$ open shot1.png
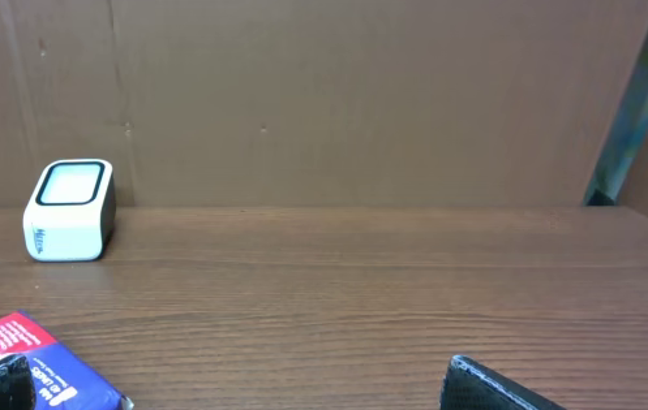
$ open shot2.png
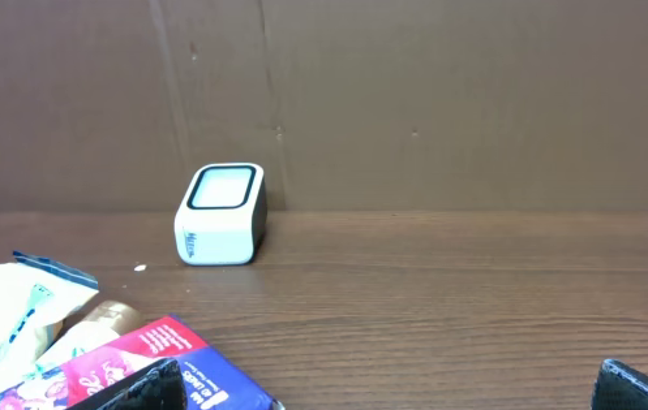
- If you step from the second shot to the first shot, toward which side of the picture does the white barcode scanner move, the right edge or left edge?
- Left edge
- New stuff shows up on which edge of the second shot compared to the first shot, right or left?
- Left
